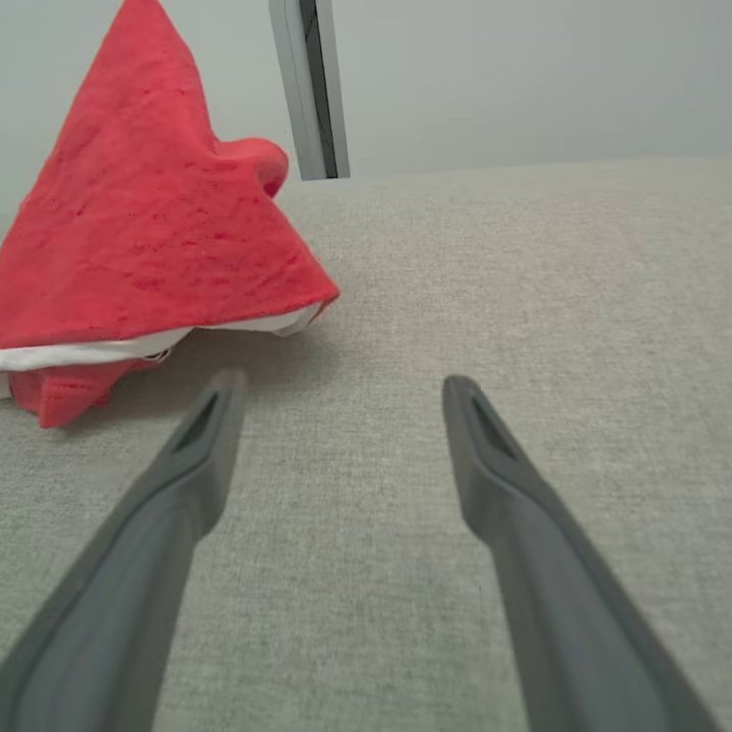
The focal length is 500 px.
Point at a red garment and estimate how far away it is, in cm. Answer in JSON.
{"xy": [154, 247], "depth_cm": 15.8}
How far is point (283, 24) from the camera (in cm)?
58.6
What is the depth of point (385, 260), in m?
0.267
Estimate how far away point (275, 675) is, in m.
0.125
